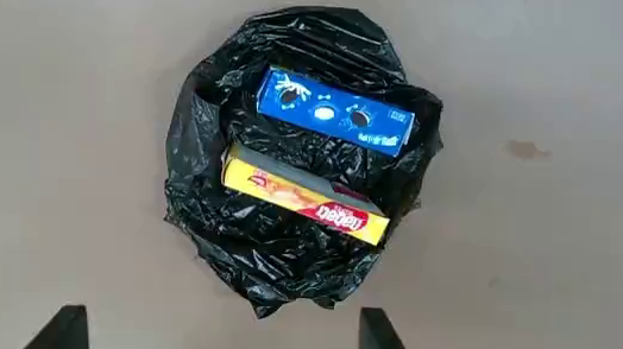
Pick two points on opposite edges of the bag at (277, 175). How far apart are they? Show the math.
Physical span ≈ 33.5 cm
Edge pixels: (197, 249), (401, 62)
Apparent span = √((401 - 197)² + (249 - 62)²) = 277 px
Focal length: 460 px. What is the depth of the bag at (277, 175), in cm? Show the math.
Distance from the camera = focal length × physical span / apparent span = 460 × 33.5 / 277 = 55.6 cm
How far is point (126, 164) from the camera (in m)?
0.599
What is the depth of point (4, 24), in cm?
53.7
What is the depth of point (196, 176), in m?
0.568
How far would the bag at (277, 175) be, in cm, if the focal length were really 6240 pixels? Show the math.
Distance from the camera = focal length × physical span / apparent span = 6240 × 33.5 / 277 = 754.7 cm
